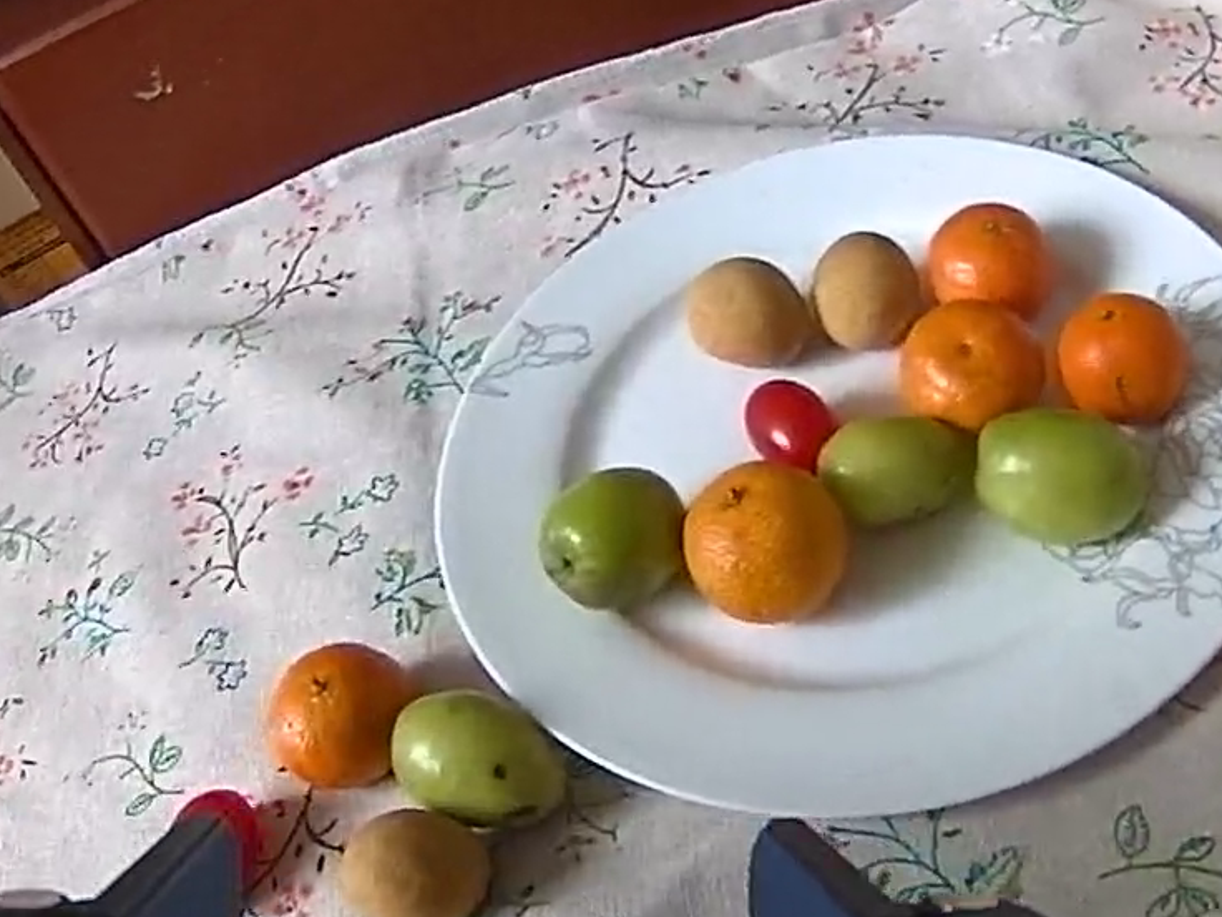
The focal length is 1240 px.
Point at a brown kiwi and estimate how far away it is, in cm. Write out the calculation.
Position in the image: (739, 306)
Endpoints: (702, 272), (791, 361)
Size in the image = sqrt((791 - 702)**2 + (361 - 272)**2) = 126 px
Real size ~ 3.1 cm
Depth = focal length * real size / size in the image = 1240 * 3.1 / 126 = 30.5 cm
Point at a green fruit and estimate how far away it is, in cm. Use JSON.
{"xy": [1053, 472], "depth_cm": 22.6}
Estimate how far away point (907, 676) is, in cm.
23.1
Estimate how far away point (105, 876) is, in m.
0.29
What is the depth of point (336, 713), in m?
0.27
